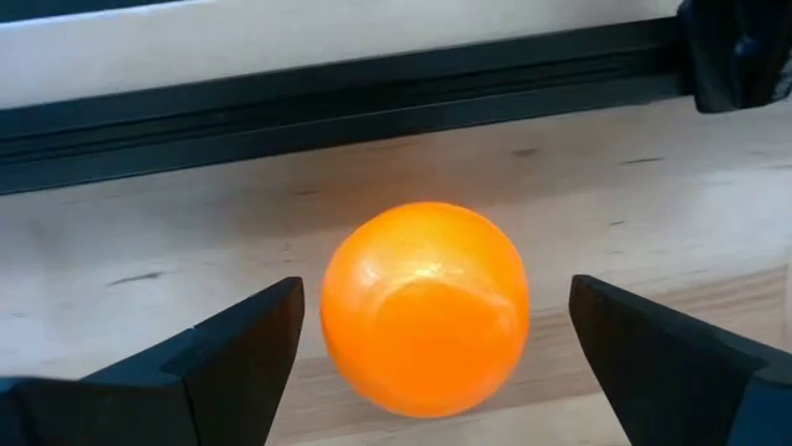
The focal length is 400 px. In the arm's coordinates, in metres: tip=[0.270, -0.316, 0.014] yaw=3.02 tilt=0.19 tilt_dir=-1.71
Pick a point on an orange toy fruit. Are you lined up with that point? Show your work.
Orange toy fruit: pixel (425, 291)
Going straight down, the gripper lands at: (440, 294)
Offset right in the picture: about -0.006 m
Offset up in the picture: about 0.010 m
Picture right, in the arm's axes = (cos(yaw), sin(yaw)) = (cos(3.02), sin(3.02)) = (-0.993, 0.121)
Picture up, in the arm's axes = (-sin(yaw), cos(yaw)) = (-0.121, -0.993)
Move = offset right * picture right + offset up * picture up = -0.006 * (-0.993, 0.121) + 0.010 * (-0.121, -0.993) = (0.005, -0.011) m
Goal = tip + move = (0.270, -0.316) + (0.005, -0.011) = (0.275, -0.327) m
Distance to move = sqrt(0.005^2 + (-0.011)^2) = 0.012 m
Lined up (within 0.02 m)? 0.012 < 0.02, so yes
